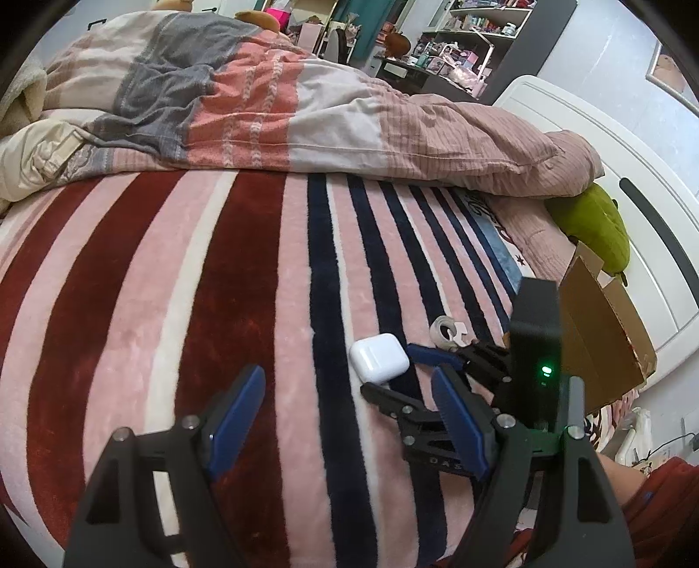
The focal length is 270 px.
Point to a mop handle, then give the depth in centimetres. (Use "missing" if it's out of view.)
missing
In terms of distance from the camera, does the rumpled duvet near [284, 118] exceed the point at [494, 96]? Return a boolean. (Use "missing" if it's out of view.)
False
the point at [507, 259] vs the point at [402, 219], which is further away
The point at [507, 259].
